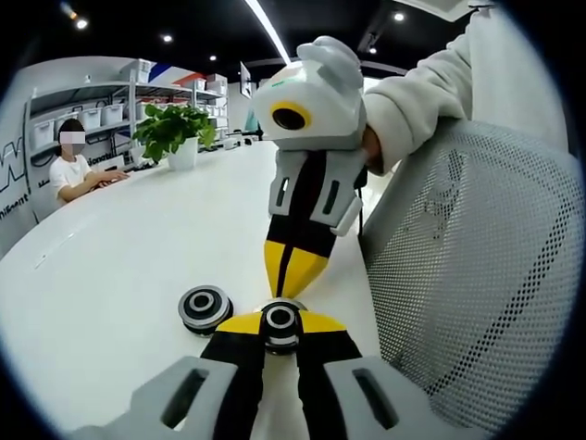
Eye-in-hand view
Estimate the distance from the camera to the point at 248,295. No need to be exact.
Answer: 162 mm
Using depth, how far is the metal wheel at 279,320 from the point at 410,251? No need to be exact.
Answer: 142 mm
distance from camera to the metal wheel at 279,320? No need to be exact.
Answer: 120 mm
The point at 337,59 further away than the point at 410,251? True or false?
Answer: False
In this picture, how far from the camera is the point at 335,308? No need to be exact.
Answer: 149 mm
